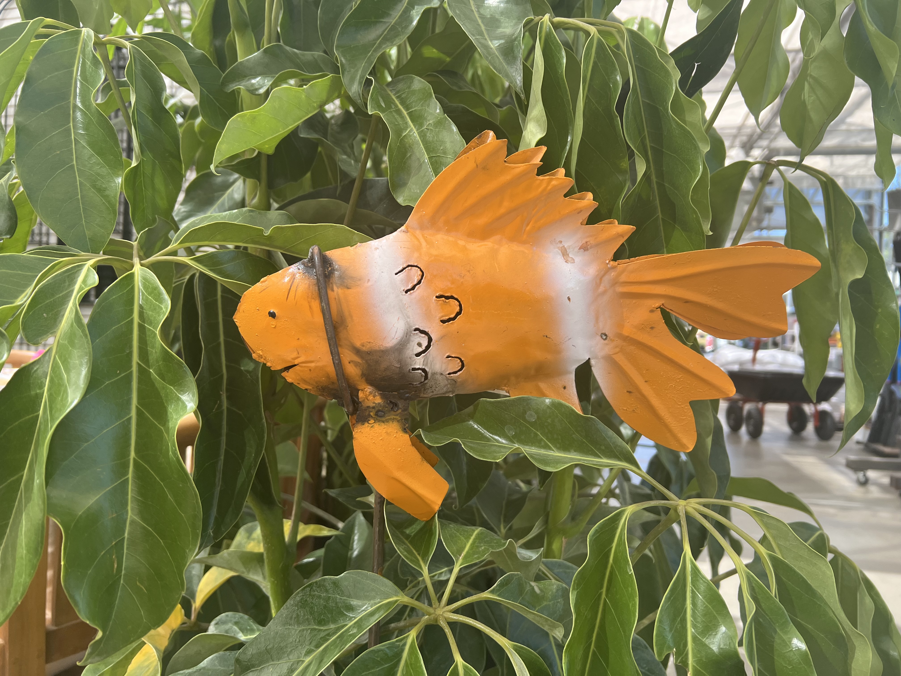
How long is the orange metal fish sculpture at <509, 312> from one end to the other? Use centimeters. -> My estimate is 28.7 centimeters.
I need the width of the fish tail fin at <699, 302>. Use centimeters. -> Best guess: 11.5 centimeters.
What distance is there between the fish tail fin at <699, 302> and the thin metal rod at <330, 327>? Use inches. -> That's roughly 7.1 inches.
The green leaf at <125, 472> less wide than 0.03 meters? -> No
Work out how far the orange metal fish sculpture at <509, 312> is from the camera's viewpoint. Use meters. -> Roughly 0.377 meters.
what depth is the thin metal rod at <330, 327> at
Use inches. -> 14.3 inches or so.
